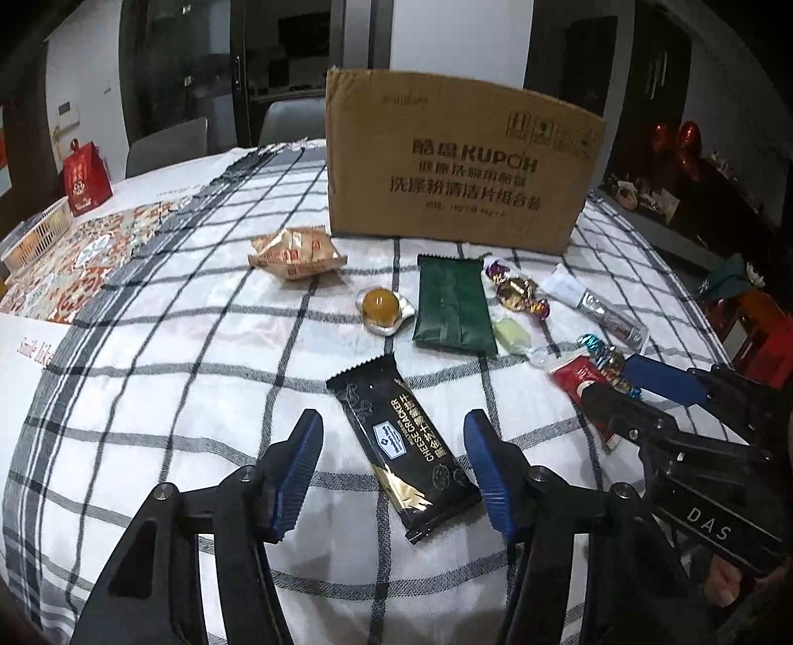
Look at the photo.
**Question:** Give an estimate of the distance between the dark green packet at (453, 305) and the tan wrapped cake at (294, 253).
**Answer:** 0.115 meters

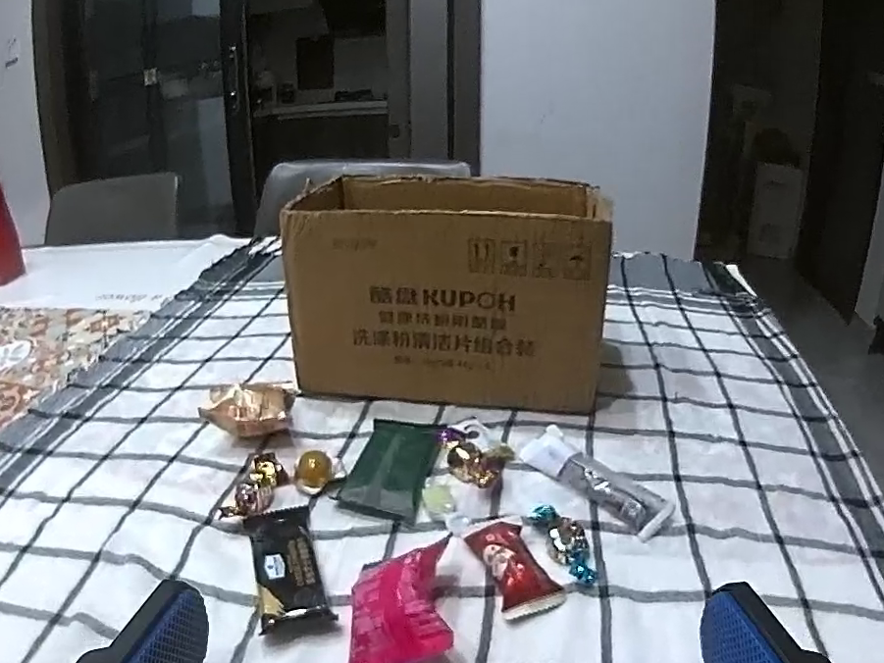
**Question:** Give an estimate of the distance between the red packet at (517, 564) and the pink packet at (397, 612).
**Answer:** 0.071 meters

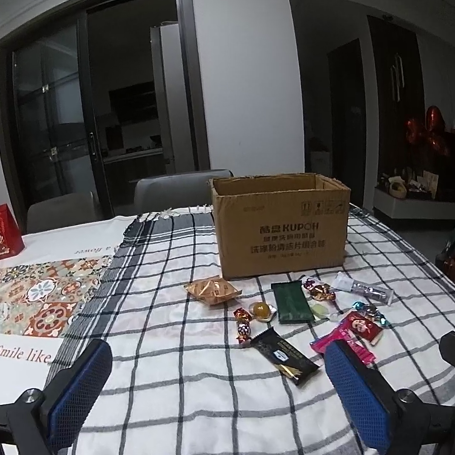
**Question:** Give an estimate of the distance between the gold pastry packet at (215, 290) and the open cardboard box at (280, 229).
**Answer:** 0.147 meters

